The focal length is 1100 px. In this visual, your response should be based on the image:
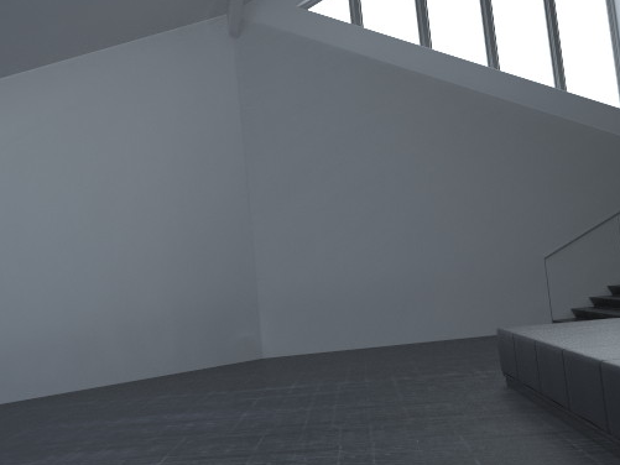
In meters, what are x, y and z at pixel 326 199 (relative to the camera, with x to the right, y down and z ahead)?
(0.27, -0.58, 19.26)

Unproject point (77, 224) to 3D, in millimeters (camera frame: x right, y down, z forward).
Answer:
(-3313, -109, 15469)

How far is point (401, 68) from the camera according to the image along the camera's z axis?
64.8ft

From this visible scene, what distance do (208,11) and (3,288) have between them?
21.5ft

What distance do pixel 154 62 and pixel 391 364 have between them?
6.06 m

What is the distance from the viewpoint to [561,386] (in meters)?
8.18

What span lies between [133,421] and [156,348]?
581 centimetres

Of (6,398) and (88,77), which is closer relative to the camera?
(6,398)

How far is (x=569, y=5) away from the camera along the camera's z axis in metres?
21.3

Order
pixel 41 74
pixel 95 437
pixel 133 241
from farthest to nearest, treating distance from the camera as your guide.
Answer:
pixel 133 241 > pixel 41 74 > pixel 95 437

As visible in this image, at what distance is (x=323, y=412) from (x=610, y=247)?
38.0 feet

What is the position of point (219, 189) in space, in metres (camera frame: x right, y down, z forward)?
(-1.51, -0.71, 18.28)

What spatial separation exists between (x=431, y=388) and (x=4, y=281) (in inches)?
235

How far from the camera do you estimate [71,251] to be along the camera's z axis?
1532cm

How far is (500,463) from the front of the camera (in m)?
6.91

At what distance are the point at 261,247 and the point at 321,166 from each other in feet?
5.87

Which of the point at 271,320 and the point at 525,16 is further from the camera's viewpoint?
the point at 525,16

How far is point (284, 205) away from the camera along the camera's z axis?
19.1 metres

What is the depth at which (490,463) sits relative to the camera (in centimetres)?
694

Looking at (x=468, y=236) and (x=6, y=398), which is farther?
(x=468, y=236)

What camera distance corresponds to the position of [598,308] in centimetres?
1928

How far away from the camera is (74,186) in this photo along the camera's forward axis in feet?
50.9

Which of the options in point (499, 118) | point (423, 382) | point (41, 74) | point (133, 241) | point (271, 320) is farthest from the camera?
point (499, 118)
